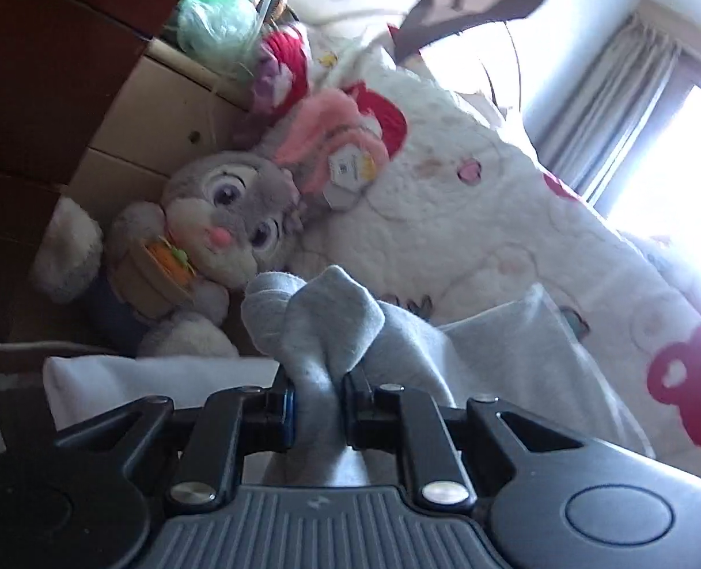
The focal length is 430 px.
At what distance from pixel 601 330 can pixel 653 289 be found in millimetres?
101

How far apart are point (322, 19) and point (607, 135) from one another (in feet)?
5.44

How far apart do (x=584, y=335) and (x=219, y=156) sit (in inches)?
22.22

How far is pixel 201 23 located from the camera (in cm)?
44.9

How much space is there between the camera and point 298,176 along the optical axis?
0.61m

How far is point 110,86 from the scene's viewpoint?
9.80 inches

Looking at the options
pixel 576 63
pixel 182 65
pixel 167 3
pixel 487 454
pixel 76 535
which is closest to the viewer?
pixel 76 535

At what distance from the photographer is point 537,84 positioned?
156.8 cm

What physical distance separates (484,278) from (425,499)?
20.51 inches

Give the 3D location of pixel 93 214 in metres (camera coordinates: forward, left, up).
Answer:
(0.545, 0.376, 0.104)

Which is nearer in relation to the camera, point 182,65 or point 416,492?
point 416,492

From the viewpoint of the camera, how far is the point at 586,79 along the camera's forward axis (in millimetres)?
1744

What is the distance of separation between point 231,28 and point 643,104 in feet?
7.05

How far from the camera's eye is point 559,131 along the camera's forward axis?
184.8cm

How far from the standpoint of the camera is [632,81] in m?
1.65

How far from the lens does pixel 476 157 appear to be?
0.62 meters

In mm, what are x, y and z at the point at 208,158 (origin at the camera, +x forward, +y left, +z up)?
(596, 209, 188)

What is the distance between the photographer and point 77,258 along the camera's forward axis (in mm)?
472

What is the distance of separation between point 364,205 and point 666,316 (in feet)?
1.54

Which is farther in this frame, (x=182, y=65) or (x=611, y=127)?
(x=611, y=127)

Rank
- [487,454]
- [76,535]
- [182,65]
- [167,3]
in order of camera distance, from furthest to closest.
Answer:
[182,65] > [167,3] > [487,454] > [76,535]

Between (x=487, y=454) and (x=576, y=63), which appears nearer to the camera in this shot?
(x=487, y=454)

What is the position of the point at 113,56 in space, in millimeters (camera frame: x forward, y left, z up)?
(233, 161, 159)
